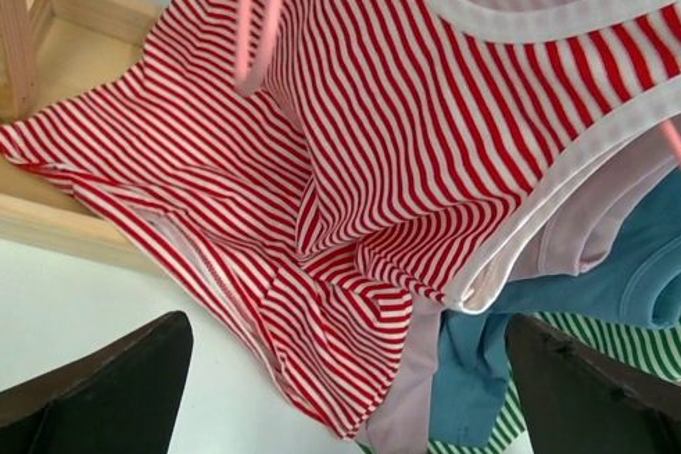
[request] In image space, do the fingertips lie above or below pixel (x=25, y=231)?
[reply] below
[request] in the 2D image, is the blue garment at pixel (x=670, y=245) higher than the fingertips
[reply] yes
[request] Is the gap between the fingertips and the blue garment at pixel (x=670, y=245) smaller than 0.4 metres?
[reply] yes
